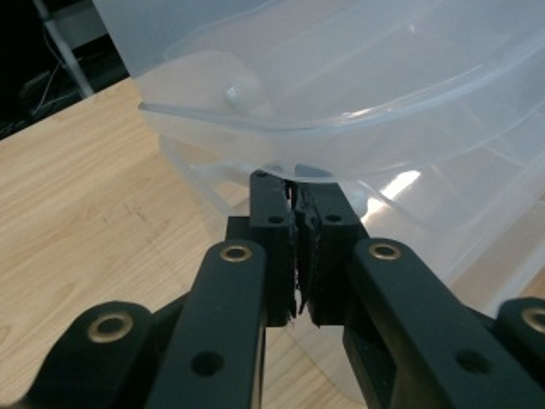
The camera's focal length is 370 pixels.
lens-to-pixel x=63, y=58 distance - 1.46 m.
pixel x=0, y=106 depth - 1.43 m.
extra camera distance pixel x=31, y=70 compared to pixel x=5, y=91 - 0.32 m.
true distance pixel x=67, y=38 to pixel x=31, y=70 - 0.45 m.
